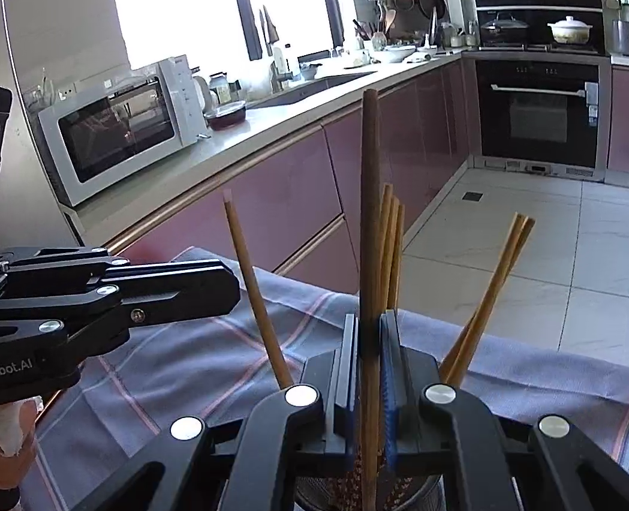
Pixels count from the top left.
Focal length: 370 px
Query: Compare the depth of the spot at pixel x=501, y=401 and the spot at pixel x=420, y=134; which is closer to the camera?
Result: spot at pixel x=501, y=401
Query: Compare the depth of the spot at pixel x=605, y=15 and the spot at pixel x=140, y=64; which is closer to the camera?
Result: spot at pixel x=140, y=64
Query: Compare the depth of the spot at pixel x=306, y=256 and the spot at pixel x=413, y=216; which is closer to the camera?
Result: spot at pixel x=306, y=256
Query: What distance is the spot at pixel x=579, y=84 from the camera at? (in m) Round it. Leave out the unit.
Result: 1.5
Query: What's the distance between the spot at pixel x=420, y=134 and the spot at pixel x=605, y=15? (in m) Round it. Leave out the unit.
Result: 1.6
